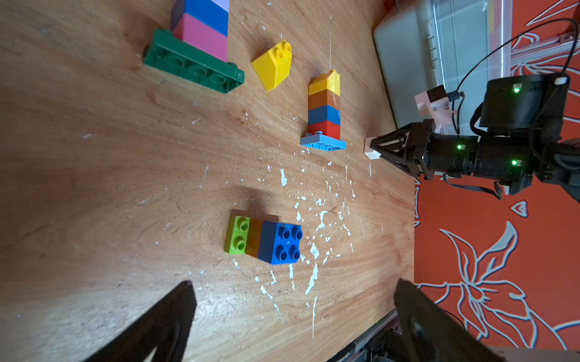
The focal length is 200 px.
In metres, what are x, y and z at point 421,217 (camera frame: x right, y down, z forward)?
(0.442, 0.137, 0.696)

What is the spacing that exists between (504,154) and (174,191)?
15.03 inches

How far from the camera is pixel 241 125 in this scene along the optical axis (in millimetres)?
202

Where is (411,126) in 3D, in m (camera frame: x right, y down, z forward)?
(0.202, -0.078, 0.344)

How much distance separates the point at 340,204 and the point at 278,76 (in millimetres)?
210

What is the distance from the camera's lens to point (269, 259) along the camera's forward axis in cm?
16.6

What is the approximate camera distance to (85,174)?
121 millimetres

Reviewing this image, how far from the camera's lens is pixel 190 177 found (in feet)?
0.541

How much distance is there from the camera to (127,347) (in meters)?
0.063

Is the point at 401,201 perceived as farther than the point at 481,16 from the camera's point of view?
Yes

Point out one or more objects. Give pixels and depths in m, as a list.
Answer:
- light blue plate (324, 142): 0.252 m

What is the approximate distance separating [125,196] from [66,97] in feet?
0.201

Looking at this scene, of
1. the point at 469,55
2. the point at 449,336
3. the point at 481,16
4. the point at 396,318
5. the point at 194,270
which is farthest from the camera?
the point at 396,318

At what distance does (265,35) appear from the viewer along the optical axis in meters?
0.227

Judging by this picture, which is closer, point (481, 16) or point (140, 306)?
point (140, 306)

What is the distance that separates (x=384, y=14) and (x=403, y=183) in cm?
42.5

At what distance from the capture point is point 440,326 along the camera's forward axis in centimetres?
6.4

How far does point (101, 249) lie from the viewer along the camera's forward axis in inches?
4.94
